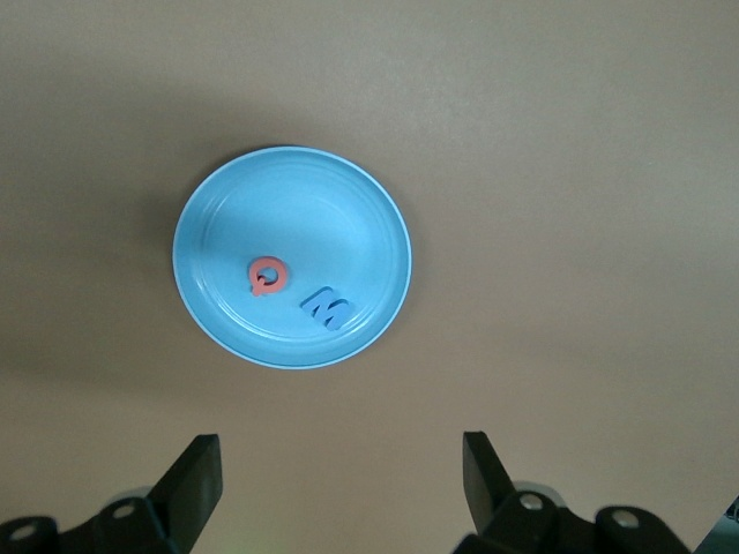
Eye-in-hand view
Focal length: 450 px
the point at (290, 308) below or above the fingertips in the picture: Above
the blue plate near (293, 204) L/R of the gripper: Left
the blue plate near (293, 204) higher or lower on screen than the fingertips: Higher
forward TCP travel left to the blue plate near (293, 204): 8.9 in
